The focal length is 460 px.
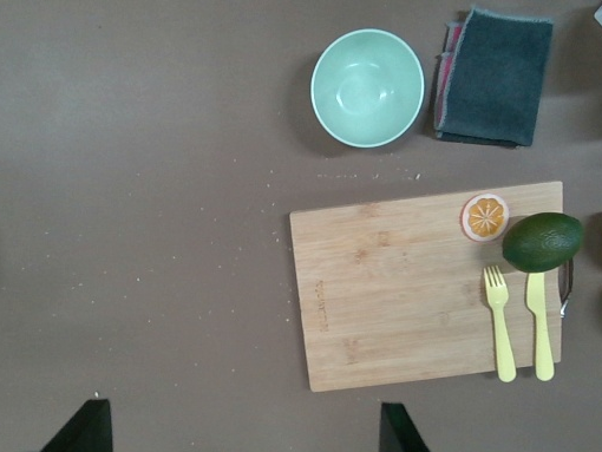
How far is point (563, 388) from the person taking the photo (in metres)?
0.616

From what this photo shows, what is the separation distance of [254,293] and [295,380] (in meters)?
0.133

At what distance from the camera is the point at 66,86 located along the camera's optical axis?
527 mm

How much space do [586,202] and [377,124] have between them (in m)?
0.283

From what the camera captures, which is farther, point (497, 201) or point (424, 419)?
point (424, 419)

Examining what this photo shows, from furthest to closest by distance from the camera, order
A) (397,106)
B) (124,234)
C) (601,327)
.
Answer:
(601,327), (124,234), (397,106)

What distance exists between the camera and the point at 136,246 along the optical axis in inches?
22.05

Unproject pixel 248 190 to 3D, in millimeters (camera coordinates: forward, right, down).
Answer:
(556, -64, -42)

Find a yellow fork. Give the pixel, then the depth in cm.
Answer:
(501,327), 57.7 cm

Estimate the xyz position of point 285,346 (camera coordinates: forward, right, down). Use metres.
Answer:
(0.590, -0.021, 0.157)

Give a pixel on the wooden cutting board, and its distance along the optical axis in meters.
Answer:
(426,287), 0.569 meters

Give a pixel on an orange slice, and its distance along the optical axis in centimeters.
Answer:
(486, 215), 55.4 centimeters

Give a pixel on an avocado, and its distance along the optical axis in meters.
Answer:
(541, 240), 0.508 meters

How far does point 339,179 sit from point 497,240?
0.672ft

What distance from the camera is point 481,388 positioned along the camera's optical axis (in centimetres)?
61.0

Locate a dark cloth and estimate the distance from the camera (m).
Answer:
(493, 60), 0.528 m

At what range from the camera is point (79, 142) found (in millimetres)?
537

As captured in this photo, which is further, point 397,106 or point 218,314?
point 218,314

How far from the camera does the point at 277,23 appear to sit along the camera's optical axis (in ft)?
1.731

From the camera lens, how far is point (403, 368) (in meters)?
0.586

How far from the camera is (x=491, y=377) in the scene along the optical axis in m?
0.608

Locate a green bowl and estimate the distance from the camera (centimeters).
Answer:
(366, 87), 52.8 centimeters

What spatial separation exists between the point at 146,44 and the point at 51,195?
0.705 ft
